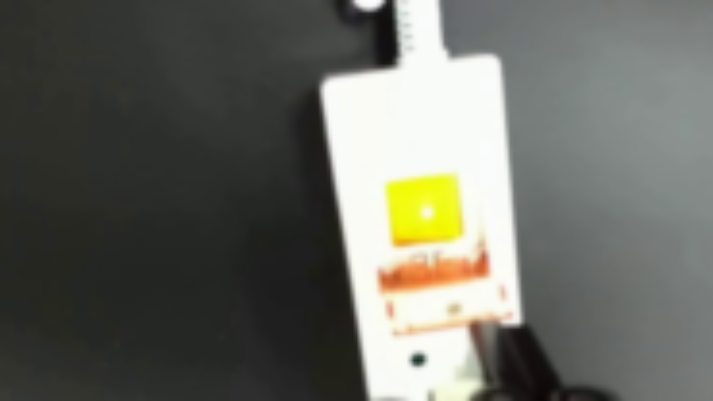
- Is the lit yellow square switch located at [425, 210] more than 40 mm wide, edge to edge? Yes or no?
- No
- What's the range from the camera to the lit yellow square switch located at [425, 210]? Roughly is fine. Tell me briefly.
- I'd estimate 210 mm.
